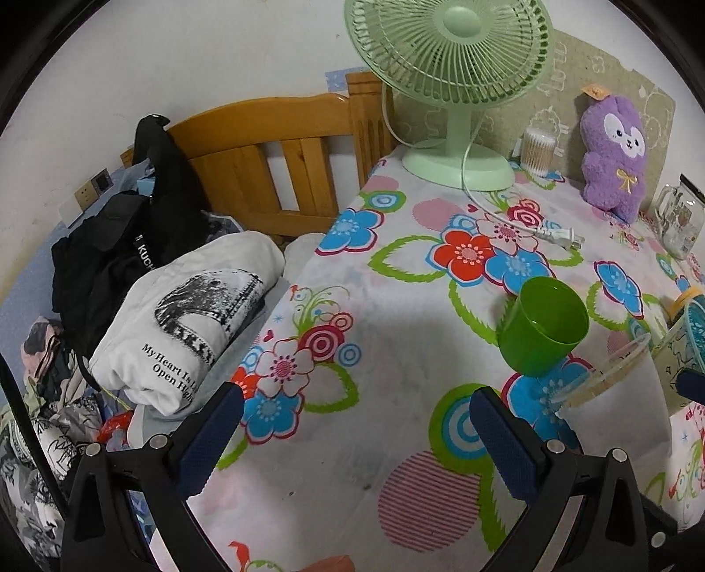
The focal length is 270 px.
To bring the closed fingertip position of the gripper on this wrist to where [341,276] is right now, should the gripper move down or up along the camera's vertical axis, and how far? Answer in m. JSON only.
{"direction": "up", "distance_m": 0.061}

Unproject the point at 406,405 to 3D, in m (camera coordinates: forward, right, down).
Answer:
(0.155, 0.031, 0.059)

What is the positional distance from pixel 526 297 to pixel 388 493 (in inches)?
5.81

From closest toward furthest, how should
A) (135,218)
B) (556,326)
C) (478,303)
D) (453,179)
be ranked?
(556,326), (478,303), (453,179), (135,218)

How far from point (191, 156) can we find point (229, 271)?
1.508 feet

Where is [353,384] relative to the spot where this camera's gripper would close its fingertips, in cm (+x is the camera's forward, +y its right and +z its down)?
(3.6, -0.1, 1.4)

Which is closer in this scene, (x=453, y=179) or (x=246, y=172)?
(x=453, y=179)

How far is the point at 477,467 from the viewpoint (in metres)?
0.124

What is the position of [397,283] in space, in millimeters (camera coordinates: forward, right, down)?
(217, 34, -20)

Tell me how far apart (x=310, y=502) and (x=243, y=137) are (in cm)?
64.8

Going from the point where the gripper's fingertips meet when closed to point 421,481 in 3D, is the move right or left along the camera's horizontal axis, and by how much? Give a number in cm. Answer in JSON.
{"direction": "right", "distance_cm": 3.6}

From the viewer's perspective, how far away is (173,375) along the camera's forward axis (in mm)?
261

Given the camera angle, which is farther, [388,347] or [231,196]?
[231,196]

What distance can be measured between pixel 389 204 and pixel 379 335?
174 millimetres

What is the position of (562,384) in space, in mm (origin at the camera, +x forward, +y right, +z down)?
(143, 145, 54)

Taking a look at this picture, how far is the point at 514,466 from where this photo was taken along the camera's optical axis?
68 millimetres

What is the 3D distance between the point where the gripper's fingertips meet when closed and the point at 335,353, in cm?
5.3

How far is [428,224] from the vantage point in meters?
0.262

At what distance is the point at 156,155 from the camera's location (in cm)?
43.1

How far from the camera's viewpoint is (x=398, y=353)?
0.177m

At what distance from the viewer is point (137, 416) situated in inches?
13.05

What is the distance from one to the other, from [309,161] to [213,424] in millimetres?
549

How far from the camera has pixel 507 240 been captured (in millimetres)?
239

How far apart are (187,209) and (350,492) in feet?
2.448

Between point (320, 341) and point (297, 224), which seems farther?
point (297, 224)

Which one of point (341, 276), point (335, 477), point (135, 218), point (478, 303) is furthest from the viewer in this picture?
point (135, 218)

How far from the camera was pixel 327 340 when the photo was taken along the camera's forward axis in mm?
188
